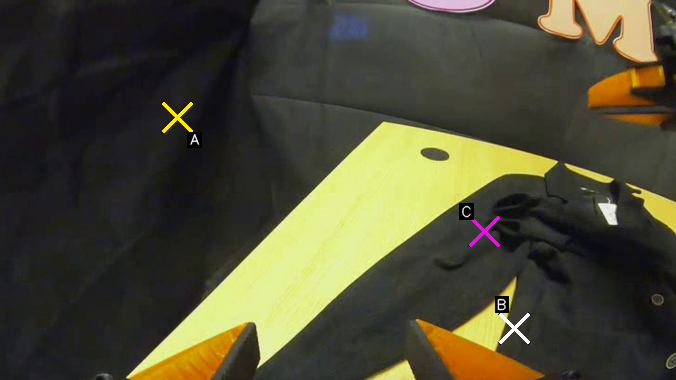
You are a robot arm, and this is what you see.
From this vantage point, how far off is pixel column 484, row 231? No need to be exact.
The camera is 0.29m from pixel column 484, row 231.
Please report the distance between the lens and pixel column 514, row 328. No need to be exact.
Roughly 0.18m from the viewpoint.
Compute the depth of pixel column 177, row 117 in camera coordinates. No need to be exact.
It's roughly 0.53m from the lens.
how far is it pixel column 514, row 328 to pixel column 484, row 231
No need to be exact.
I get 0.13m.
